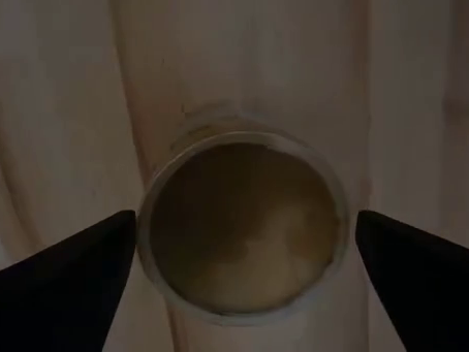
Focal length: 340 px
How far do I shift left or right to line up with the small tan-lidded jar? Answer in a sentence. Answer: The left/right gap between the gripper fingers and the small tan-lidded jar measures 0.3 centimeters to the left.
